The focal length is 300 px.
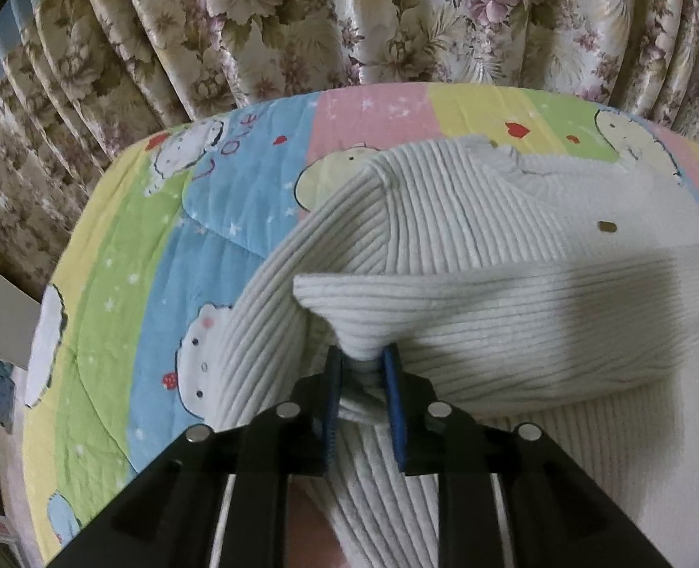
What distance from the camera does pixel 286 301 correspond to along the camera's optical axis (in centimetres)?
12.6

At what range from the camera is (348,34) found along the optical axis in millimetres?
352

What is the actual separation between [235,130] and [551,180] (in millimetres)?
293

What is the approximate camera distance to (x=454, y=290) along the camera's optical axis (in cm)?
12.0

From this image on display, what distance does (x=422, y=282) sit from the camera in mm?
121

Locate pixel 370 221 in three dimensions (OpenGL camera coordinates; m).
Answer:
(0.011, 0.034, -0.160)

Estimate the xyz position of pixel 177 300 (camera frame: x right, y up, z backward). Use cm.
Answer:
(-11.3, -1.2, -17.4)

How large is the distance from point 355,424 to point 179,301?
0.135 metres

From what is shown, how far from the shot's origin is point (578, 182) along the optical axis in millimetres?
168

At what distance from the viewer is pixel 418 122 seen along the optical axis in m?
0.224

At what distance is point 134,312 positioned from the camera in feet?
0.576

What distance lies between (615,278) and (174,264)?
0.916 feet

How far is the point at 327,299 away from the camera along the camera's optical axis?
0.407ft

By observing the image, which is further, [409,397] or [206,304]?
[206,304]

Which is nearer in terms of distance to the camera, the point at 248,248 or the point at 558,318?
the point at 558,318

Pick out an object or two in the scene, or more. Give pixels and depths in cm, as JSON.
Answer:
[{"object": "cartoon-print quilt", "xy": [131, 267], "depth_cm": 19.7}, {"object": "white ribbed sweater", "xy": [456, 228], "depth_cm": 15.8}]

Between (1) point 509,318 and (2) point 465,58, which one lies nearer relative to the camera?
(1) point 509,318

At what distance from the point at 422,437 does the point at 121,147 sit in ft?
2.300
